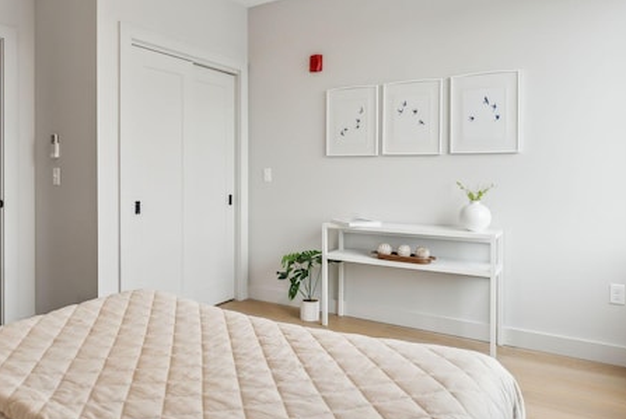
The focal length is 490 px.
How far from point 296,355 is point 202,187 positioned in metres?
2.52

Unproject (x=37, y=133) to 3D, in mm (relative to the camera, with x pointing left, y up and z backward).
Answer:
(1855, 506, -3117)

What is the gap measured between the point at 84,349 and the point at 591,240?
2.79 meters

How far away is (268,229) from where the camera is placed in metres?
4.12

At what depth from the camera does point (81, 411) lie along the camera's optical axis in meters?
1.09

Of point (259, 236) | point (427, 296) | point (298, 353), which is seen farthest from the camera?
point (259, 236)

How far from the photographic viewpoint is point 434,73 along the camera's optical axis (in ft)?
11.0

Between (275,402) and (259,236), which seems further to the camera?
(259,236)

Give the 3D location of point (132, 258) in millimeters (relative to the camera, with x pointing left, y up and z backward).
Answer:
(1199, -323, -3171)

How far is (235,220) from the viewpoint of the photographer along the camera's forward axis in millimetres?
4155

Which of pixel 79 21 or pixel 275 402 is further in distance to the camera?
pixel 79 21

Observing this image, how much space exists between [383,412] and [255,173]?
3.17 m

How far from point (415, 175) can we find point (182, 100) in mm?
1775

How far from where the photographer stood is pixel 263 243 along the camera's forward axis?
4.15 metres

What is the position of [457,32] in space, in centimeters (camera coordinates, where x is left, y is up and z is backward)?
(-96, 119, -327)

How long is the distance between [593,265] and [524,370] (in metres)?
0.74

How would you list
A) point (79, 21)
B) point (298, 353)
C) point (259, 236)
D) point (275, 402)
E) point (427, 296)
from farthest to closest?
point (259, 236) → point (427, 296) → point (79, 21) → point (298, 353) → point (275, 402)

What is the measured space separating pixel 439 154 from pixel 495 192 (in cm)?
43

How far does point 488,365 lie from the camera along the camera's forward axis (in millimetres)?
1496

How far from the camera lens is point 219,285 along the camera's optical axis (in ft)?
13.1

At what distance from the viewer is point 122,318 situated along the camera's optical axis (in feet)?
5.66

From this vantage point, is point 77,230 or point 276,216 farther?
point 276,216

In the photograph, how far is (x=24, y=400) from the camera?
110 centimetres
